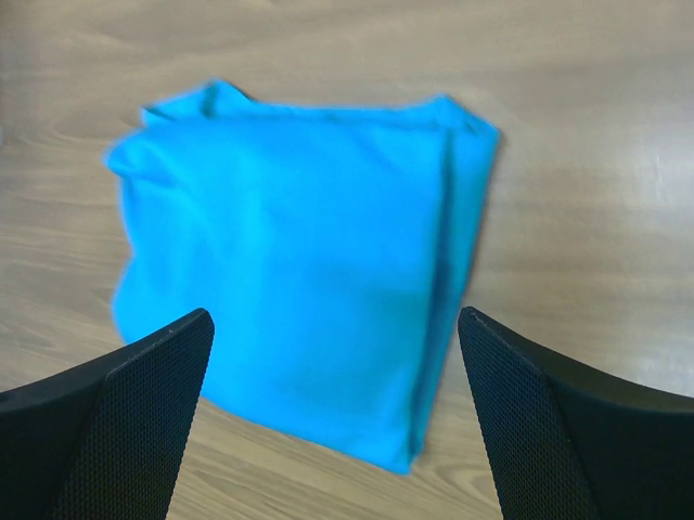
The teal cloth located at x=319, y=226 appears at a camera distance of 23.5 cm.
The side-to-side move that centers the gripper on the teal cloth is 1.0 cm left.
